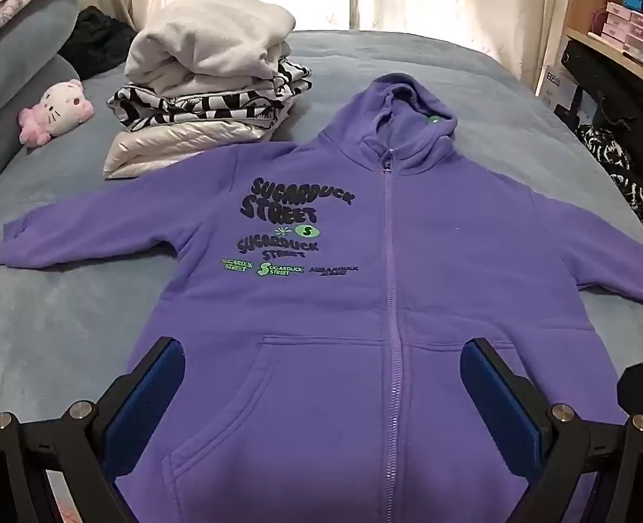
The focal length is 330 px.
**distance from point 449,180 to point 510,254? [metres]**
0.161 m

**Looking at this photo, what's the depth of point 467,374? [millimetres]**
104 mm

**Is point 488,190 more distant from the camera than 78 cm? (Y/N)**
N

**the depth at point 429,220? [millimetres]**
409 mm

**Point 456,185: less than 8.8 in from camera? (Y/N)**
N

